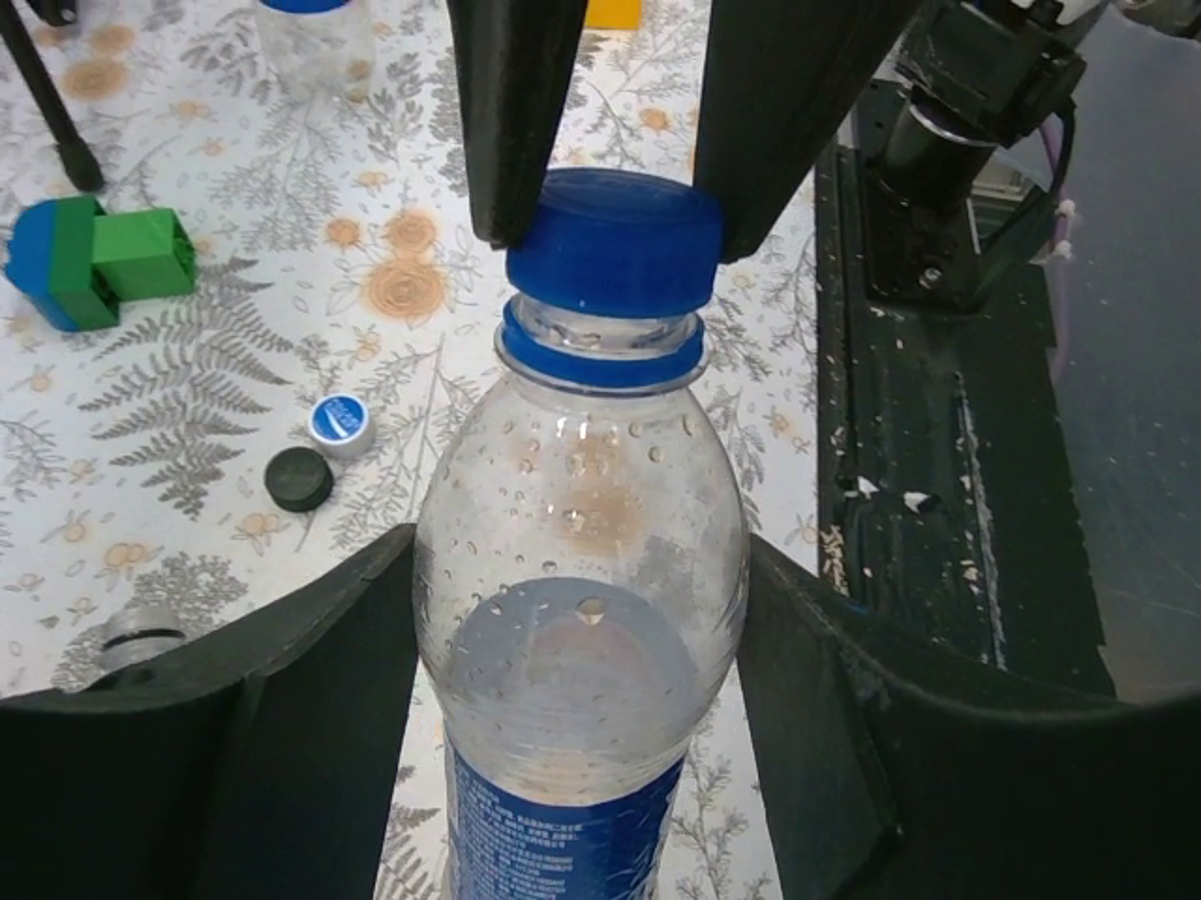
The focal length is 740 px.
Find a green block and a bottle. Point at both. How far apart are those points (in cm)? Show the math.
Green block: pixel (143, 254), depth ≈ 37.0 cm
Bottle: pixel (582, 563), depth ≈ 10.8 cm
Offset across the image ≈ 25.3 cm
Depth offset = 37.0 − 10.8 = 26.2 cm
Distance = √(offset across the image² + depth offset²) = √(25.3² + 26.2²) = 36.4 cm
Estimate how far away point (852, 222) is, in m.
0.468
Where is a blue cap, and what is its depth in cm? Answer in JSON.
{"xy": [623, 244], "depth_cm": 9.0}
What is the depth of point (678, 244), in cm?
9.2
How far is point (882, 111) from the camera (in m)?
0.509
